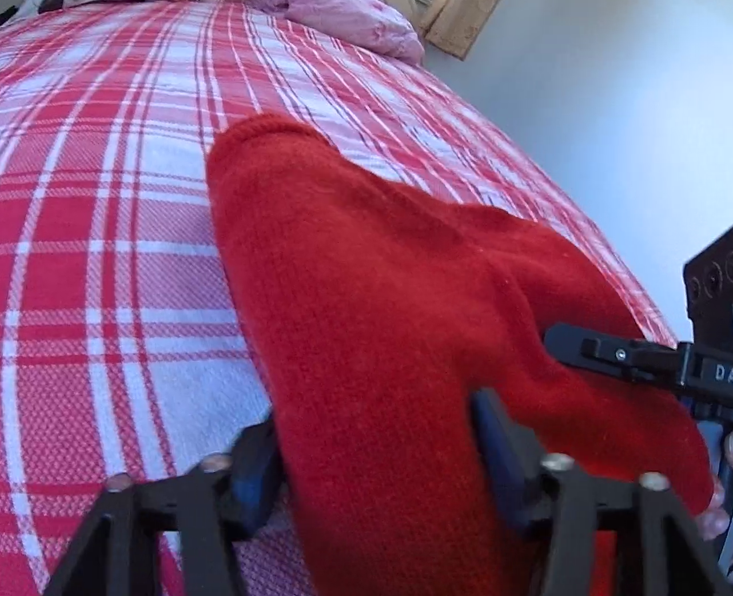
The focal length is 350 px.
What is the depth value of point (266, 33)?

Point (266, 33) sits about 56.8 centimeters away.

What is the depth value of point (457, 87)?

Point (457, 87) sits about 165.9 centimeters away.

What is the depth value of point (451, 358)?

Point (451, 358) sits about 10.5 centimeters away.

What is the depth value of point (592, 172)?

Point (592, 172) sits about 130.8 centimeters away.

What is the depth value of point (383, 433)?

Point (383, 433) sits about 8.2 centimeters away.

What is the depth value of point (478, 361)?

Point (478, 361) sits about 11.6 centimeters away.

